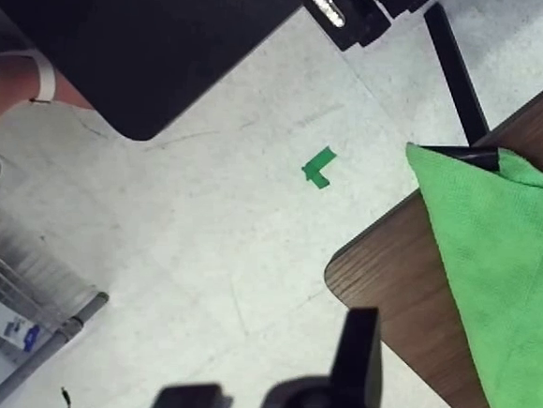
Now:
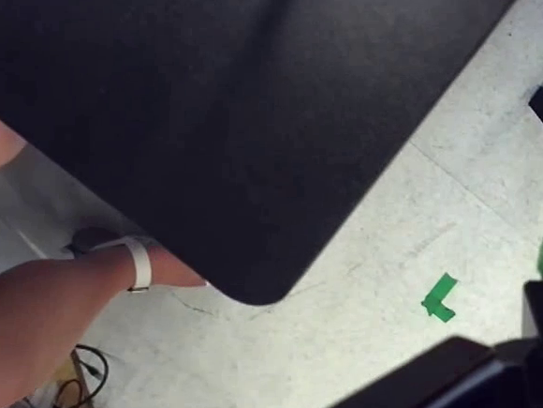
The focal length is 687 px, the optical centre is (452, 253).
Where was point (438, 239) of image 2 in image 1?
[326, 116]
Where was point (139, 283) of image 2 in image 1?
[42, 96]
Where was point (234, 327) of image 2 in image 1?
[127, 155]
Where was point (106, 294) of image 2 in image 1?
[8, 100]
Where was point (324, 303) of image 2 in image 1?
[216, 150]
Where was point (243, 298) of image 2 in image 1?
[126, 135]
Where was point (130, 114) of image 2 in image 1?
[68, 8]
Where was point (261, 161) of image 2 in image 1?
[147, 56]
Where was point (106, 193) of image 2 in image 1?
[44, 50]
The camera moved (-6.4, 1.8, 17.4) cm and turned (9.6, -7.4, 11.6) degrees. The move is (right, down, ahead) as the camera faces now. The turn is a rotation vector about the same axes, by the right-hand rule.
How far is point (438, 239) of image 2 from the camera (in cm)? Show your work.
Same point in image 1: (326, 116)
Lens distortion: small
Without the rotation = (326, 116) rotated by (-9.6, 7.4, -11.6) degrees = (404, 252)
Parallax in x = 404 − 438 = -34 px
Pixels from centre = 404 − 452 = -48 px
Depth = (focal length × move right − pixels from centre × move ahead) / parallax = (687 × (-6.4) − (-48) × 17.4) / (-34) = (-4396.8 − (-835.2)) / (-34) = -3561.6 / (-34) = 104.8 cm
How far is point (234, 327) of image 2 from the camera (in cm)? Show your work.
Same point in image 1: (127, 155)
Lens distortion: small
Without the rotation = (127, 155) rotated by (-9.6, 7.4, -11.6) degrees = (229, 327)
Parallax in x = 229 − 234 = -5 px, too small to triangulate
Depth ≈ 122.5 cm
